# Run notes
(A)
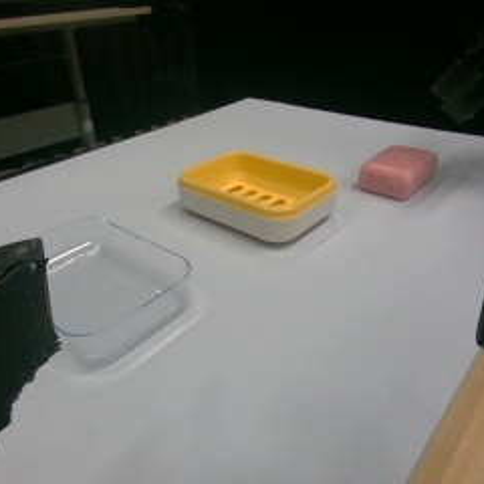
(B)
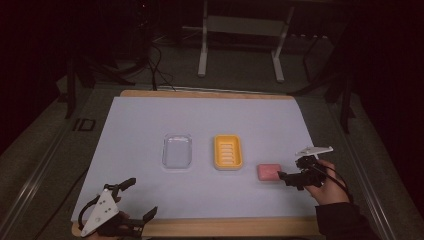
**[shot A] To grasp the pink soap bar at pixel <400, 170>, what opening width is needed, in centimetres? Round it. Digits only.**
7

